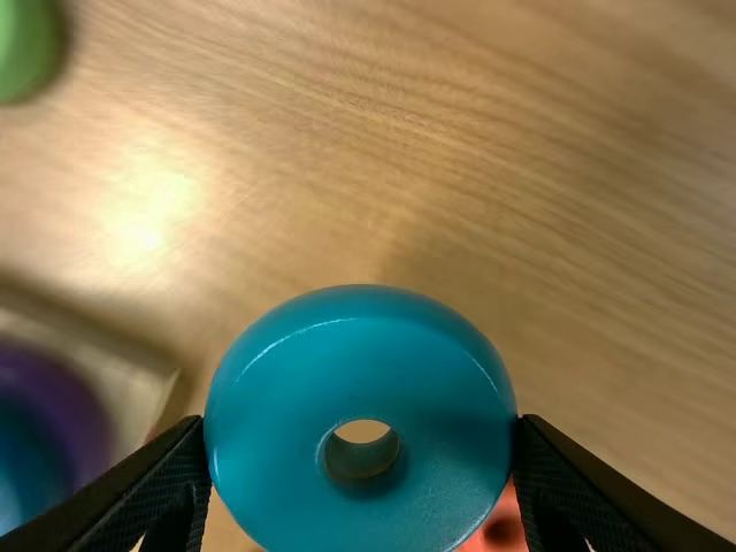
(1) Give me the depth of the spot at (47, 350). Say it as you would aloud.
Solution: fifteen centimetres
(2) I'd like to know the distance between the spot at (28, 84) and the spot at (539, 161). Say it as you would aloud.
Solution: seventeen centimetres
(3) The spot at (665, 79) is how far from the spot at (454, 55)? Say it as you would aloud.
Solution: seven centimetres
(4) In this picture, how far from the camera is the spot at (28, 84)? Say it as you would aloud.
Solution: fourteen centimetres
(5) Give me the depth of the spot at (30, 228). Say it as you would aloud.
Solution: sixteen centimetres
